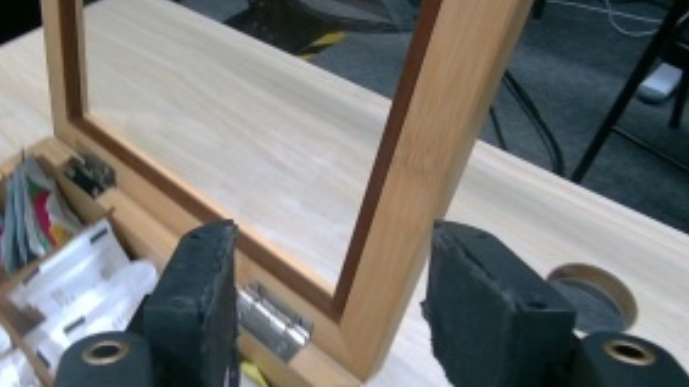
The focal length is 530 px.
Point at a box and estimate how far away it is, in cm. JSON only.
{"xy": [349, 295], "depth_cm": 19.2}
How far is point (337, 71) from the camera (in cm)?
17.4
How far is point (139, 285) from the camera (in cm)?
24.7
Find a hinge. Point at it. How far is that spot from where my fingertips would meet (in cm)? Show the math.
Where the fingertips would meet: pixel (328, 256), depth ≈ 11.2 cm
Hinge: pixel (271, 320), depth ≈ 22.1 cm
Forward = object depth - fingertip depth = 22.1 - 11.2 = 10.9 cm
Right of the fingertips ≈ -1.5 cm
Down from the fingertips ≈ 3.3 cm
Total distance = sqrt(forward^2 + right^2 + down^2) = sqrt(10.9^2 + (-1.5)^2 + 3.3^2) = 11.5 cm
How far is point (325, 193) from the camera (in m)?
0.20
